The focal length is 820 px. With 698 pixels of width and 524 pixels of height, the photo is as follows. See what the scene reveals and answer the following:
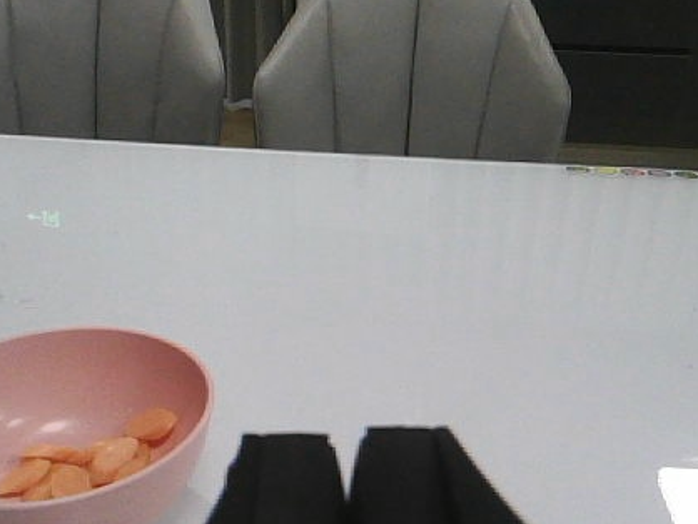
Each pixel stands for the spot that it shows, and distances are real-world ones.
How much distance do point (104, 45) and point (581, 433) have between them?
1.159m

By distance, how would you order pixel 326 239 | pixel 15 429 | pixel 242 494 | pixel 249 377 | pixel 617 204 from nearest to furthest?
pixel 242 494
pixel 15 429
pixel 249 377
pixel 326 239
pixel 617 204

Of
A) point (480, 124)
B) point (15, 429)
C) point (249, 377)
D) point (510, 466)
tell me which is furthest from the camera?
point (480, 124)

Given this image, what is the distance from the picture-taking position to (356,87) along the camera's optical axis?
1.304 m

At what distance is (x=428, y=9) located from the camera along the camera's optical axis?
4.284 feet

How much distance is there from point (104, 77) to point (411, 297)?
97.4 centimetres

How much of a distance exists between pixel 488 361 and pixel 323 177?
0.373 meters

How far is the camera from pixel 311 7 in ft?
4.199

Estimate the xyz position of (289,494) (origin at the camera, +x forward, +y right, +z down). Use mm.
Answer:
(94, -7, 27)

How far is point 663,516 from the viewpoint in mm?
392

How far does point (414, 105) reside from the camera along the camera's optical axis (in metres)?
1.319

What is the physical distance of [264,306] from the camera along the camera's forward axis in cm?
57.0

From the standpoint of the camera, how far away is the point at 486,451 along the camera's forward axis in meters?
0.430

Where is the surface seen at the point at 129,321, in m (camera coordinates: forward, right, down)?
(0.541, -0.146, 0.039)

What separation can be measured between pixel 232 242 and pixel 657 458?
367 millimetres

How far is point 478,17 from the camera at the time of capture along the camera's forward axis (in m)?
1.274

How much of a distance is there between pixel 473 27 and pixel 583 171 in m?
0.474

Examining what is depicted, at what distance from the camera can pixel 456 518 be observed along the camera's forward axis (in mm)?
89

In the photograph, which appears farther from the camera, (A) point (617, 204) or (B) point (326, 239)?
(A) point (617, 204)

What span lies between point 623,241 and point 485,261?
135 millimetres

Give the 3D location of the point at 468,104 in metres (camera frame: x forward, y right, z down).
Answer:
(1.283, 0.185, -0.245)

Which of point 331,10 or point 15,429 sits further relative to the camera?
point 331,10

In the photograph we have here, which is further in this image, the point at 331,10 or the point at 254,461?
the point at 331,10
